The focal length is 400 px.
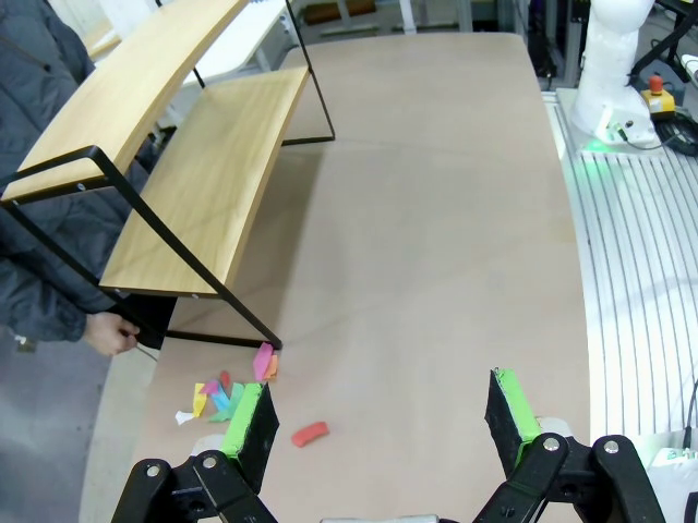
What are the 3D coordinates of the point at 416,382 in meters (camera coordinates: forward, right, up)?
(0.454, 0.075, -0.136)

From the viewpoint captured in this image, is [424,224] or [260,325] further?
[424,224]

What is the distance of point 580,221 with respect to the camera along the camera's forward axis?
2.190 ft

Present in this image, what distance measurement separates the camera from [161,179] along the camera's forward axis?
0.507 metres

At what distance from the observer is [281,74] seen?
57.7 cm

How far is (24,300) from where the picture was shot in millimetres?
514

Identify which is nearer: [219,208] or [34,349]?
[219,208]

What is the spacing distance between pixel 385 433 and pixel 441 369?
0.100 m

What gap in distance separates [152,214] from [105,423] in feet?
5.449

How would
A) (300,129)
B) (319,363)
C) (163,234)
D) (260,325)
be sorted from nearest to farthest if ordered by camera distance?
(163,234) < (260,325) < (319,363) < (300,129)

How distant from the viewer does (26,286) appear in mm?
516

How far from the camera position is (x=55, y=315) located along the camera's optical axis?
22.32 inches

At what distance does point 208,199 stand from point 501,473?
46.7cm

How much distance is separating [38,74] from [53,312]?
0.411m

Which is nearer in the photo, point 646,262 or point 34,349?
point 646,262

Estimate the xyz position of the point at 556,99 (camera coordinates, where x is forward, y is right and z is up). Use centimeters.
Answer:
(84.9, 51.6, 42.9)

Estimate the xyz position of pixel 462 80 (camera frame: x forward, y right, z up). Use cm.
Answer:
(73.0, 22.5, 38.8)

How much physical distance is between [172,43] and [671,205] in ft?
2.994

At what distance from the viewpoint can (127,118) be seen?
10.36 inches

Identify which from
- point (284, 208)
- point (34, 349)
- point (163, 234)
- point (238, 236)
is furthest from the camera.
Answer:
point (34, 349)

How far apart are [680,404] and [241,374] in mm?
682

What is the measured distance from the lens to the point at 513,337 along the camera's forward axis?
454 millimetres

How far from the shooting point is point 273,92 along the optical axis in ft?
1.821
